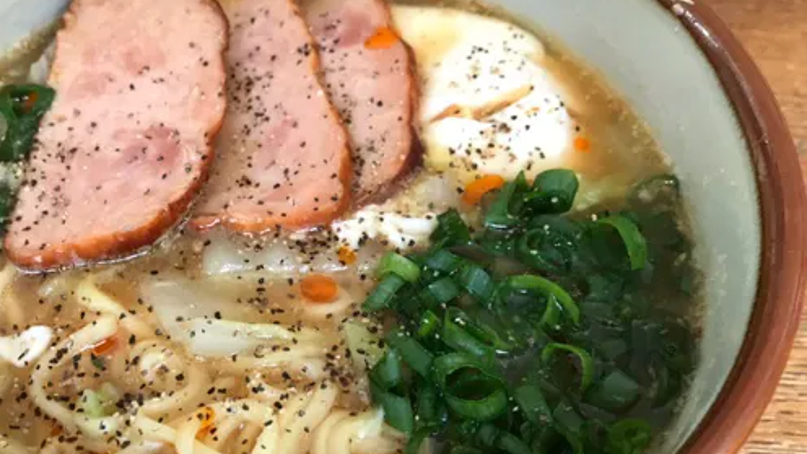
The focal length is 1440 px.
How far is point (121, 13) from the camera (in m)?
0.313
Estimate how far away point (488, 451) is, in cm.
24.7
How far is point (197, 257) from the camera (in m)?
0.281
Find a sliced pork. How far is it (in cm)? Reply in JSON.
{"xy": [122, 122], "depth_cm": 29.7}
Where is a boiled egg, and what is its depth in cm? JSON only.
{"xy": [485, 95], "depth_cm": 29.8}
